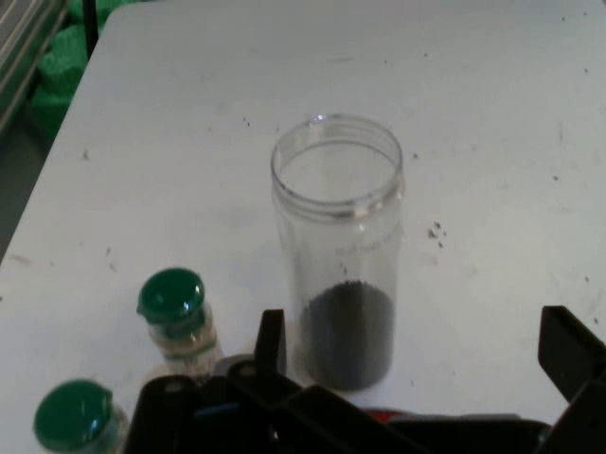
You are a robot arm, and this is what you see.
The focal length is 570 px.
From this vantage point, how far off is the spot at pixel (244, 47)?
approx. 678 millimetres
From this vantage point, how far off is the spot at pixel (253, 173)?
approx. 534 millimetres
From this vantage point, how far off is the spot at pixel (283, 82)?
approx. 625 millimetres
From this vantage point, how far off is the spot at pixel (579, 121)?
approx. 537 millimetres
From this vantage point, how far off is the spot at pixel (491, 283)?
approx. 428 millimetres
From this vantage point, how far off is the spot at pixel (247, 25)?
approx. 711 millimetres
